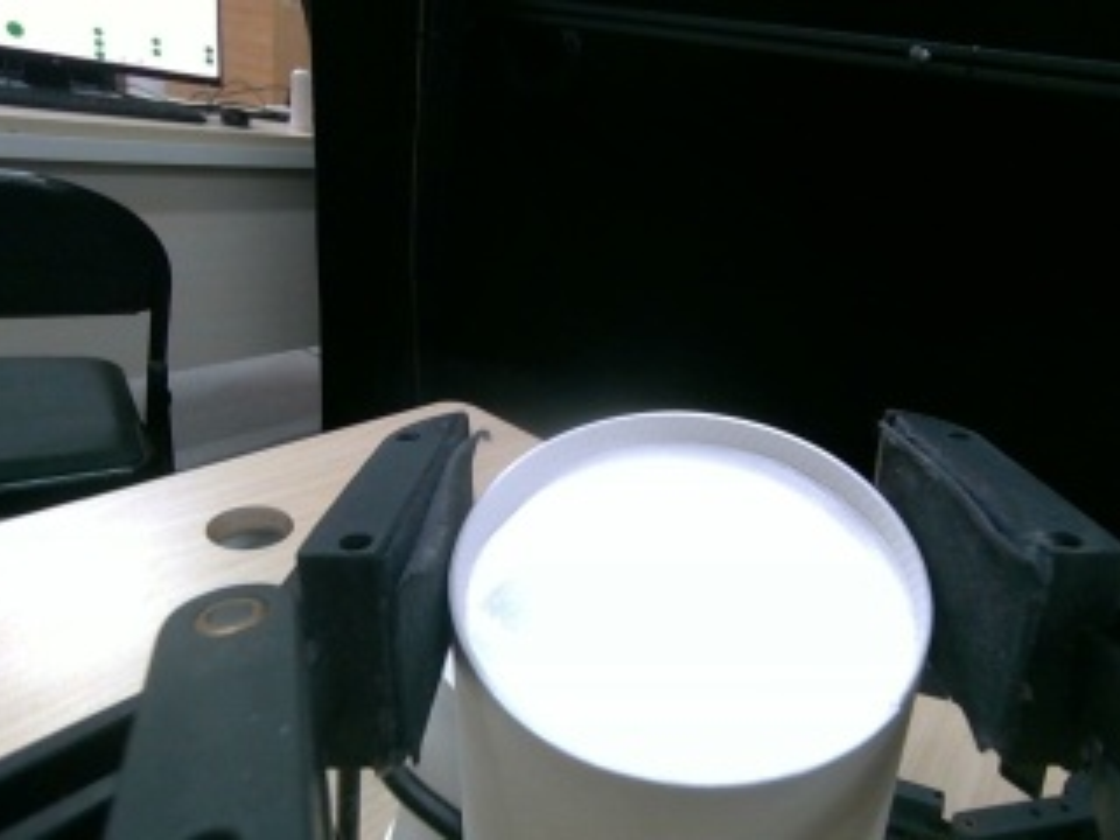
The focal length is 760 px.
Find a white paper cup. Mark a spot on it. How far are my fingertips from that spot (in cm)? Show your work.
Where the fingertips would meet: pixel (667, 470), depth ≈ 11.4 cm
White paper cup: pixel (691, 603), depth ≈ 8.4 cm
Forward = object depth - fingertip depth = 8.4 - 11.4 = -3.0 cm
Right of the fingertips ≈ 0.0 cm
Down from the fingertips ≈ 1.3 cm
Total distance = sqrt(forward^2 + right^2 + down^2) = sqrt((-3.0)^2 + 0.0^2 + 1.3^2) = 3.3 cm
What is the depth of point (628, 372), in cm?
133.8
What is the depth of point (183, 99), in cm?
159.4
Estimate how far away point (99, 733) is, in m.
0.064
